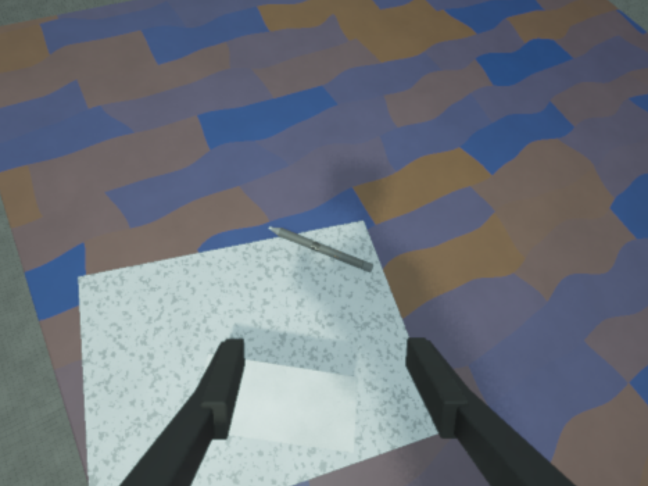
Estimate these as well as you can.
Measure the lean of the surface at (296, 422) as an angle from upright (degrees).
90
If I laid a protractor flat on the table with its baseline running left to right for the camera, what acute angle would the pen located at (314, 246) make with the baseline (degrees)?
19
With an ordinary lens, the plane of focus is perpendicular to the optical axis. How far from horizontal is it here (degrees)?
28
